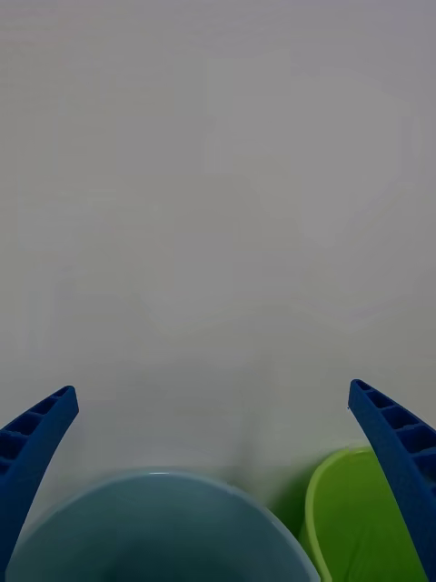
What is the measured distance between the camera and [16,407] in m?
0.20

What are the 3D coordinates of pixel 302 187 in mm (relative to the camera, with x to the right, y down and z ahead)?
(47, -58, 197)

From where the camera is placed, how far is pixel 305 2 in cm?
17.9

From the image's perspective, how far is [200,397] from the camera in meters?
0.23

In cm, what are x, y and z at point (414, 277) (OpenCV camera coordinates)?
(13.2, -1.0, 23.6)

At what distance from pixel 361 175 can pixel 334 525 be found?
0.26 m

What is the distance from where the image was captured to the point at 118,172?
6.88 inches

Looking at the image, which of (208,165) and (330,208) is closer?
(208,165)

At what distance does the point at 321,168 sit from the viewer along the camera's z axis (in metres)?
0.20

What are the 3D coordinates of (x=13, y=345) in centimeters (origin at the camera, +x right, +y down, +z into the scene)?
(-10.6, 2.7, 18.4)

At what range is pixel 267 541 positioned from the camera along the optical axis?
8.34 inches

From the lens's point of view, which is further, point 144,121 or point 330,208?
point 330,208

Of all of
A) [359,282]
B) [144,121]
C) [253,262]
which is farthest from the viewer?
[359,282]

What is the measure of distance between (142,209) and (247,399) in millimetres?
138

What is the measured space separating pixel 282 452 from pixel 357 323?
0.355 ft

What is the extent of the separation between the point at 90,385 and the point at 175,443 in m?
0.07

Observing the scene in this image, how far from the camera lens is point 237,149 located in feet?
0.60

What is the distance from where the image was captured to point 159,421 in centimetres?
22.4

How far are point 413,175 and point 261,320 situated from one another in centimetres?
12.7

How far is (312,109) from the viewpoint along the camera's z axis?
19.0 cm

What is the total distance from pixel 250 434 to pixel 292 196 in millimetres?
159

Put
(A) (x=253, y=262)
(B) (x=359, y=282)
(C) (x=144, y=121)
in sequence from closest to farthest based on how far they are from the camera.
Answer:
(C) (x=144, y=121), (A) (x=253, y=262), (B) (x=359, y=282)

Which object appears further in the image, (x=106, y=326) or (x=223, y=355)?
(x=223, y=355)
